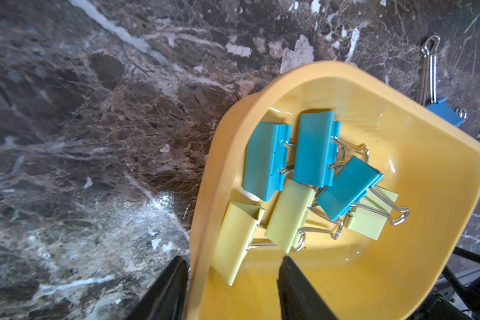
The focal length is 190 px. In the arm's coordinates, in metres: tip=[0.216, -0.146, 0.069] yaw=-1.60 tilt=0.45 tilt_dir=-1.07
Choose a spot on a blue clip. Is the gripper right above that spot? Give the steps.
Blue clip: pixel (267, 151)
Spot straight below the gripper: (205, 210)
Offset right in the picture ≈ 0.039 m
Offset up in the picture ≈ 0.045 m
Picture right, in the arm's axes = (cos(yaw), sin(yaw)) = (cos(-1.60), sin(-1.60)) = (-0.029, -1.000)
Picture up, in the arm's axes = (-sin(yaw), cos(yaw)) = (1.000, -0.029)
Move = offset right × picture right + offset up × picture up = 0.039 × (-0.029, -1.000) + 0.045 × (1.000, -0.029) = (0.044, -0.040) m
Goal = tip + move = (0.216, -0.146) + (0.044, -0.040) = (0.260, -0.186) m
Distance to move = √(0.044² + (-0.040)²) = 0.059 m
Lined up (within 0.02 m)? 0.059 ≥ 0.02, so no
